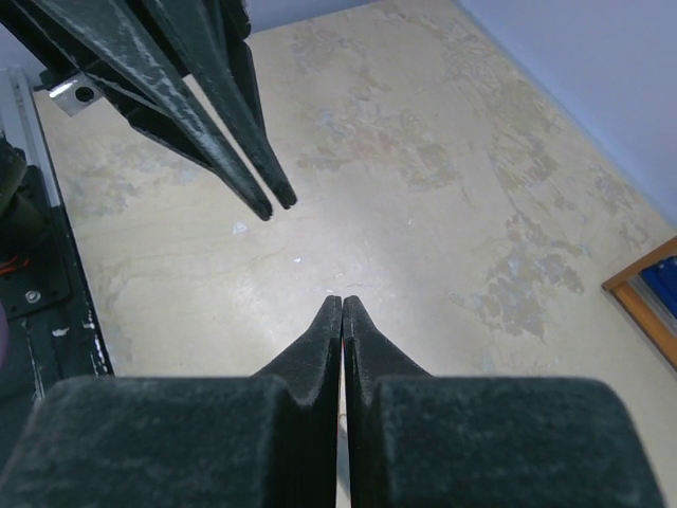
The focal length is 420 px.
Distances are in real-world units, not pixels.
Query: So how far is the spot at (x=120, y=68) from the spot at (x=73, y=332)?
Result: Around 42.5 cm.
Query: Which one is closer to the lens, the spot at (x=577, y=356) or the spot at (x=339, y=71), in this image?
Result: The spot at (x=577, y=356) is closer to the camera.
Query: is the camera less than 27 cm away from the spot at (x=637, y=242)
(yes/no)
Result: No.
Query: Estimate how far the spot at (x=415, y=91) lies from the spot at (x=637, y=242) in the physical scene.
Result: Best guess: 38.0 cm.
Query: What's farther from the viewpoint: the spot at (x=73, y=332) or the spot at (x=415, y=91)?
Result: Probably the spot at (x=415, y=91).
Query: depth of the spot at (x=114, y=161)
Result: Approximately 54.6 cm.
